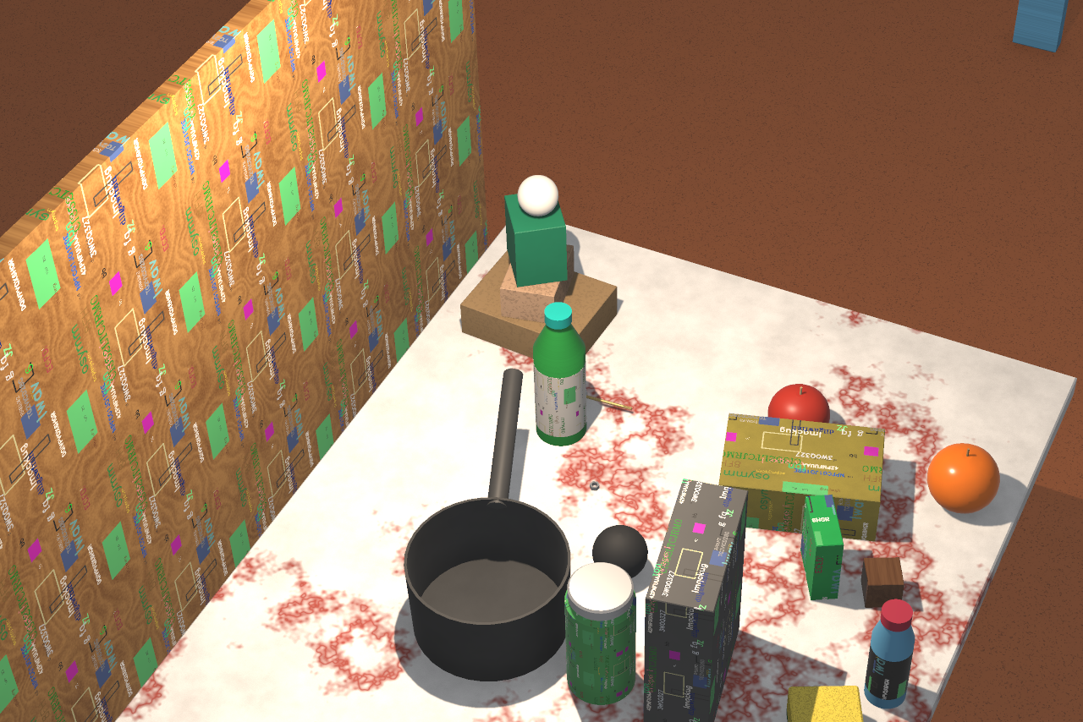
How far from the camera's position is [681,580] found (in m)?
1.855

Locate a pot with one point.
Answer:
(490, 573)

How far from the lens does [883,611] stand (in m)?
1.931

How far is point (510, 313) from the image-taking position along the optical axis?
7.751ft

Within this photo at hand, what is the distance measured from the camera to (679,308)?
2.442m

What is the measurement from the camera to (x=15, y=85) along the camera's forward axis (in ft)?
13.735

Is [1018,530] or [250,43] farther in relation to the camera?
[1018,530]

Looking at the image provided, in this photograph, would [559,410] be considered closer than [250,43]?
No

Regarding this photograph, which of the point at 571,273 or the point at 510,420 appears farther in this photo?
the point at 571,273

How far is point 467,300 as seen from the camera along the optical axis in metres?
2.392

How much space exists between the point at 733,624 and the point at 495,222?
6.230 feet

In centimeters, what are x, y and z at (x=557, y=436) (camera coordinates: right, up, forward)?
(1.8, -8.6, 226.9)

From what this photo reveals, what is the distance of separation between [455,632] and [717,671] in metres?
0.263

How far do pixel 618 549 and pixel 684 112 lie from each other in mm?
2095

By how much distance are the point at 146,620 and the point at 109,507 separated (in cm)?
18.9

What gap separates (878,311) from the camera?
11.857 feet

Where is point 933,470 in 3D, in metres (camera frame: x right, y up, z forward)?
(0.424, -0.118, 2.166)

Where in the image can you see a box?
(821, 547)

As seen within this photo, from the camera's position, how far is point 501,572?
7.024ft
